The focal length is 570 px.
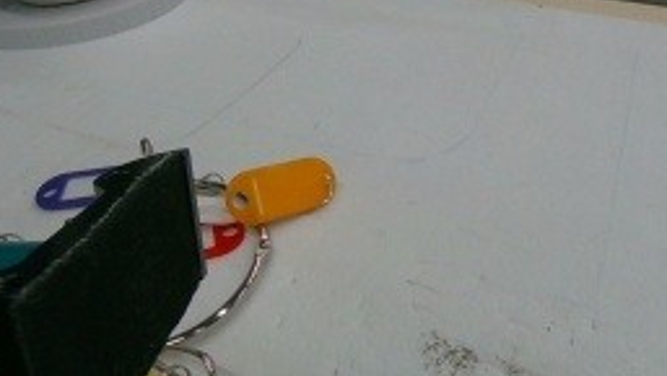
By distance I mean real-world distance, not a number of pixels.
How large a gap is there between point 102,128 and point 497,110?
205 millimetres

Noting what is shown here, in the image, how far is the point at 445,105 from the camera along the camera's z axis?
29.5 cm

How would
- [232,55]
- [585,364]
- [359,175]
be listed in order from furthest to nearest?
[232,55]
[359,175]
[585,364]

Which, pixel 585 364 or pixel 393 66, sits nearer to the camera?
pixel 585 364

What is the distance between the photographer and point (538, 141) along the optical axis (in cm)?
26.3

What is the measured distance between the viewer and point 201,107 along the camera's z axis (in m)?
0.314

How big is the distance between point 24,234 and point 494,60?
252mm

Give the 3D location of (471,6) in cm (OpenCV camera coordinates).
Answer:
(9.8, -13.0, 38.6)

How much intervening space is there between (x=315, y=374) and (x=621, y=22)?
308mm

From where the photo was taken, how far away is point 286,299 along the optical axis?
21.0 centimetres

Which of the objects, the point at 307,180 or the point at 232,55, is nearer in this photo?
the point at 307,180

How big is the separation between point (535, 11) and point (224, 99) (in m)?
0.219

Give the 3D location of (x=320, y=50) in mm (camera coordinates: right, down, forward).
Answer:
(-7, -87, 353)

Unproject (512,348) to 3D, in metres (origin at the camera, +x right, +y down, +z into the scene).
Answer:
(0.059, 0.053, 0.183)

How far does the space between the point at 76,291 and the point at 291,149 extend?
0.213m

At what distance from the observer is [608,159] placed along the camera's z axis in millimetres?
248

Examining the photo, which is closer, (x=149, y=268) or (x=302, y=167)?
(x=149, y=268)

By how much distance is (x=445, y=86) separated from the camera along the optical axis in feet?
1.012

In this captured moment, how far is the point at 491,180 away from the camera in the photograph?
0.808 feet

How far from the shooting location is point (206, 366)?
19.2cm

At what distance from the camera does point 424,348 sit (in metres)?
0.188

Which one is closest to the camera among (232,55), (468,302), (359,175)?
(468,302)

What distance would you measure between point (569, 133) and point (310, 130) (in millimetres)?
129
